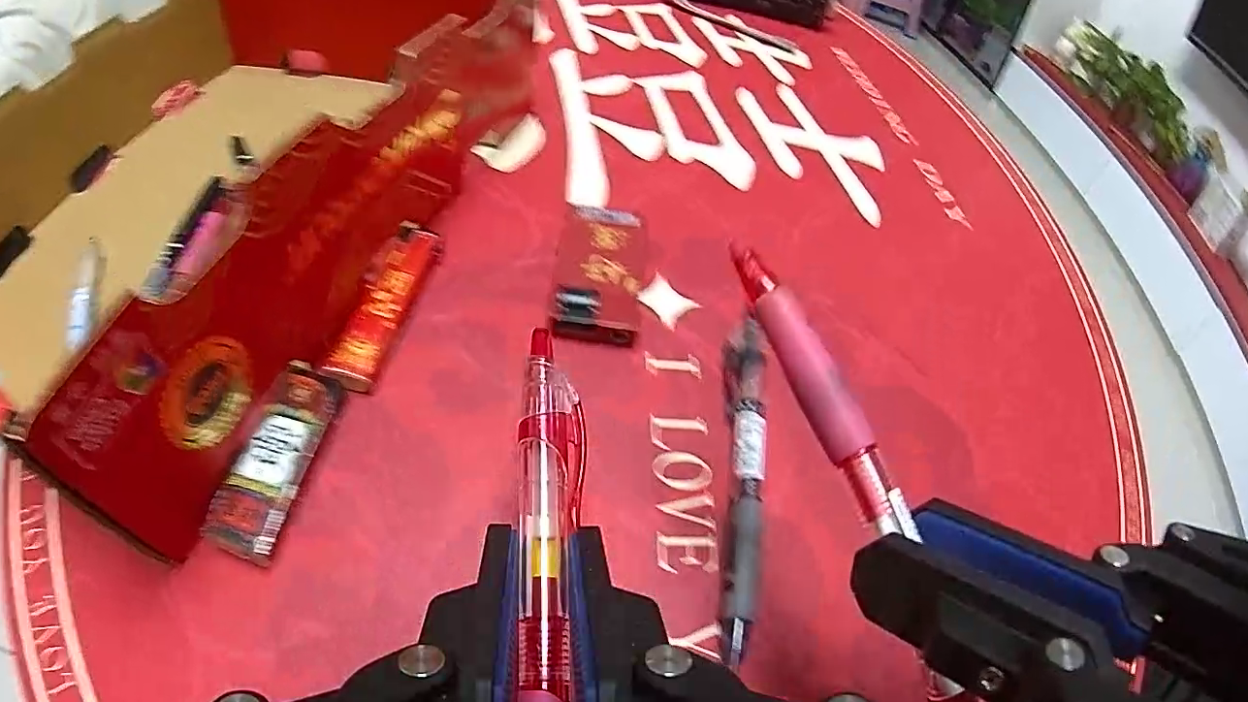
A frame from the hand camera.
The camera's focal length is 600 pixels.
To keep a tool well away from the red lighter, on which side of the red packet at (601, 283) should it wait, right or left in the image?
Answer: right
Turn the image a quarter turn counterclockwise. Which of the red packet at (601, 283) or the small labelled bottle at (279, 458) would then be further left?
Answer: the red packet
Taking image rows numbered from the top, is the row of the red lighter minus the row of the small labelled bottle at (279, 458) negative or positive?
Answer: negative
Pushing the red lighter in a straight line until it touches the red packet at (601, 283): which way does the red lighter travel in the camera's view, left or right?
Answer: right
